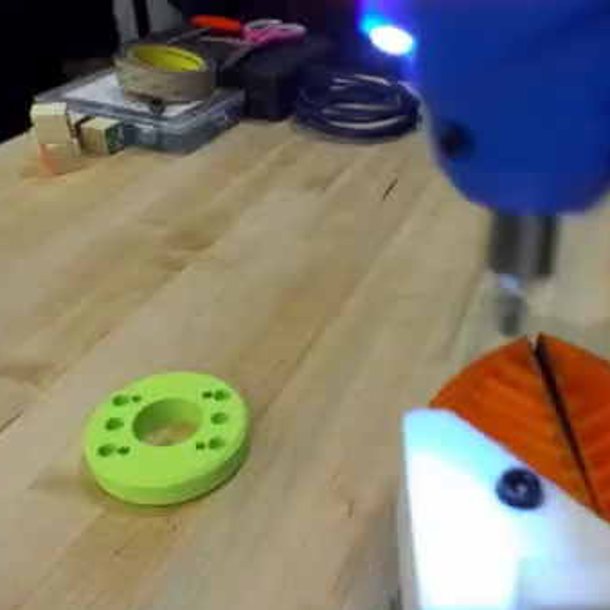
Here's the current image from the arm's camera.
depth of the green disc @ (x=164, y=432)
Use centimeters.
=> 38.1
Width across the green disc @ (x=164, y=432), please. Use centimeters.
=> 8.5
